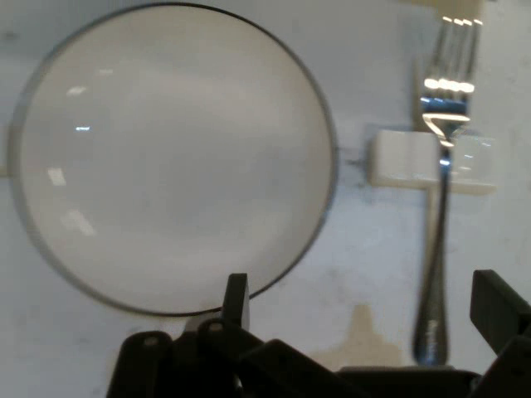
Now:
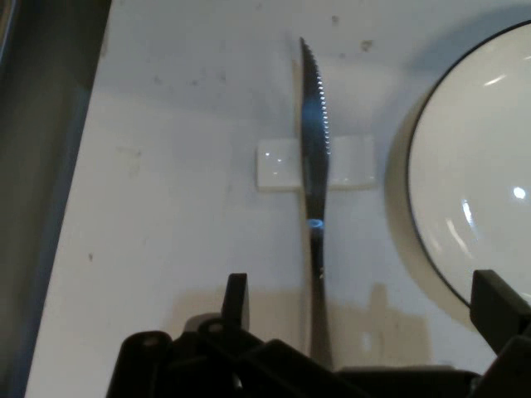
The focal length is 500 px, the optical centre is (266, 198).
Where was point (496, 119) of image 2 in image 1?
[124, 107]
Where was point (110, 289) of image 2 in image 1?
out of view
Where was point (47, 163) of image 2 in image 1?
out of view
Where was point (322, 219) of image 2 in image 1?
out of view
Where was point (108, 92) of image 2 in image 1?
out of view
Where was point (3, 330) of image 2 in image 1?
out of view
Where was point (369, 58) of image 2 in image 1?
[13, 50]
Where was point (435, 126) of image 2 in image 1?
[55, 112]
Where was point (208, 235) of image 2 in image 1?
out of view
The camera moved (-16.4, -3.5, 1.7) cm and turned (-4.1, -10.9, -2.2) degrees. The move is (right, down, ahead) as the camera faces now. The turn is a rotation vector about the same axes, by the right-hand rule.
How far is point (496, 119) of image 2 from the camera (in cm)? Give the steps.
In image 1: (124, 107)
Lens distortion: small
Corrected for the turn = (124, 107) rotated by (4.1, 10.9, 2.2) degrees = (225, 70)
Parallax in x = 225 - 496 = -271 px
Pixels from centre = 225 - 266 = -41 px
Depth = (focal length * move right - pixels from centre * move ahead) / parallax = (500 * (-16.4) - (-41) * 1.7) / (-271) = (-8200 - (-69.7)) / (-271) = -8130.3 / (-271) = 30.0 cm
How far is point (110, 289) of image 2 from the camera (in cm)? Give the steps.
In image 1: out of view, so can't triangulate
Depth by eye: about 34.4 cm
